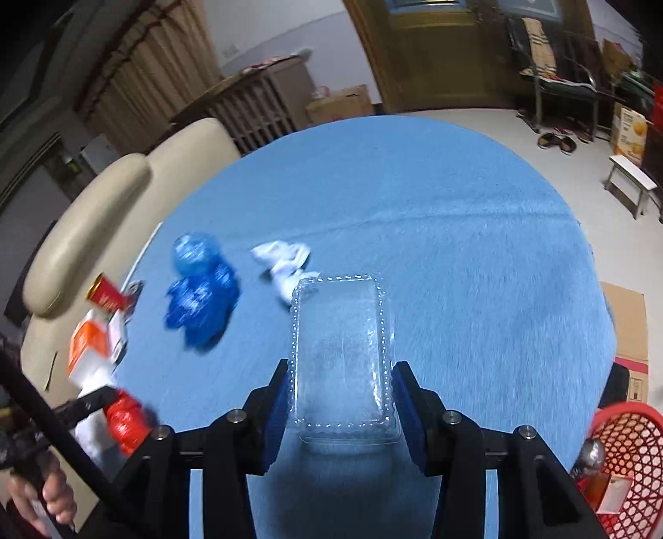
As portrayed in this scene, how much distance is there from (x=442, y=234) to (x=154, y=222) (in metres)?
0.713

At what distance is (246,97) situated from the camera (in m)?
1.618

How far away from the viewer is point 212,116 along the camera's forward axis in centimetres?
177.8

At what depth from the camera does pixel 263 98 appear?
1.627 metres

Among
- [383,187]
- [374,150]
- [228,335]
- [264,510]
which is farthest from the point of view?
[374,150]

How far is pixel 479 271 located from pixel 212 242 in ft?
0.884

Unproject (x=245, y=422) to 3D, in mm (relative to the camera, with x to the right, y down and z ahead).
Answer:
(-26, 44, 66)

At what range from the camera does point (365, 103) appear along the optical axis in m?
1.870

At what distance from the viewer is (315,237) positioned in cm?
30.0

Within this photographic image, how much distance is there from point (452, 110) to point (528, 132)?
0.746 m

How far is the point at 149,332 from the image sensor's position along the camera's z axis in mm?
322

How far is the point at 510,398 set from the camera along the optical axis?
4.99 inches

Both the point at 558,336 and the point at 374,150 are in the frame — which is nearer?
the point at 558,336

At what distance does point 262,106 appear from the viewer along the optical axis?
167.6 cm

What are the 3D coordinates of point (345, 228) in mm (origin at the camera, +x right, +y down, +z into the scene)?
(15, -45, 290)

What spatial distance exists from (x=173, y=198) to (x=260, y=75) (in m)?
1.407

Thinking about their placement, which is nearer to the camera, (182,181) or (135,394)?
(135,394)

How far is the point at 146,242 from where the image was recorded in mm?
588

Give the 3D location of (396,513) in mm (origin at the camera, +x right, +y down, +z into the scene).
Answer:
(39, 148, 107)

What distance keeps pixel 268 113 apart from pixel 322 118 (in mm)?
431

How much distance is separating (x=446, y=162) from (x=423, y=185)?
6.4cm

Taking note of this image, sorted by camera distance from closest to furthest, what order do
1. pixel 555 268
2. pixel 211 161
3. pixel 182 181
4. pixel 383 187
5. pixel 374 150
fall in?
1. pixel 555 268
2. pixel 383 187
3. pixel 374 150
4. pixel 182 181
5. pixel 211 161

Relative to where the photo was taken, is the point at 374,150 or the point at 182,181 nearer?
the point at 374,150
